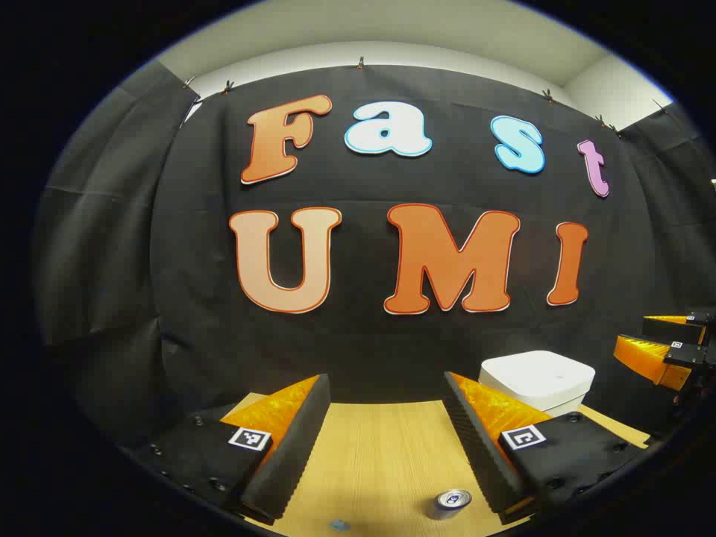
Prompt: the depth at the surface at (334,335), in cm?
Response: 57.7

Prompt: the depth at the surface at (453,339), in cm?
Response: 55.0

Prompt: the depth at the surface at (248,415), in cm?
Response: 8.7

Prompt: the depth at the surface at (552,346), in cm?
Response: 50.8

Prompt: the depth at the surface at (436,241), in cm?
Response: 53.8

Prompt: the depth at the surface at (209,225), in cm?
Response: 61.4

